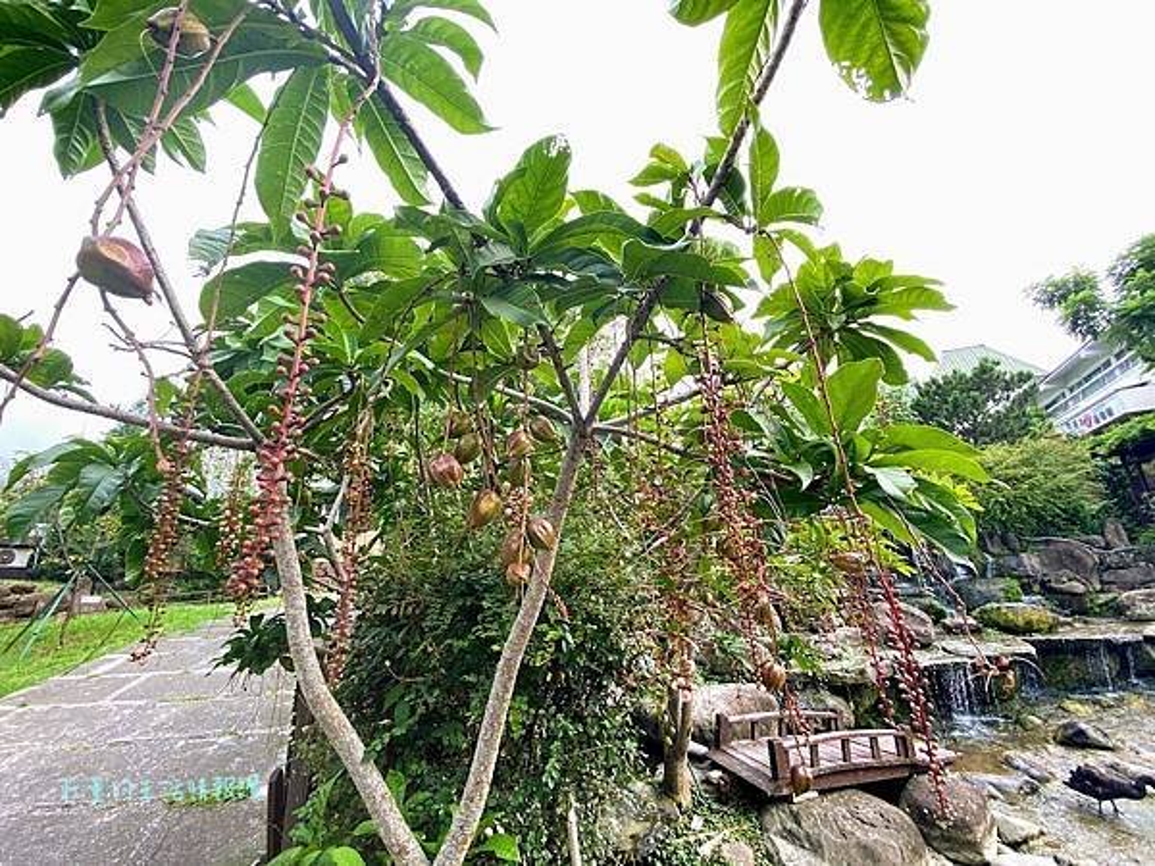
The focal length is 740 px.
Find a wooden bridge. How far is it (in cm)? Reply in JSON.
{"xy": [815, 751], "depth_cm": 300.9}
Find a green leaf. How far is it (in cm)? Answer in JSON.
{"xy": [291, 145], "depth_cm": 87.8}
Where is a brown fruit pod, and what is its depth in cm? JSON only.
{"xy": [116, 268], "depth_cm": 56.0}
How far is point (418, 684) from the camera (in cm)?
172.1
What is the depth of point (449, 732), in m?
1.688
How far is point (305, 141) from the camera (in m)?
0.879
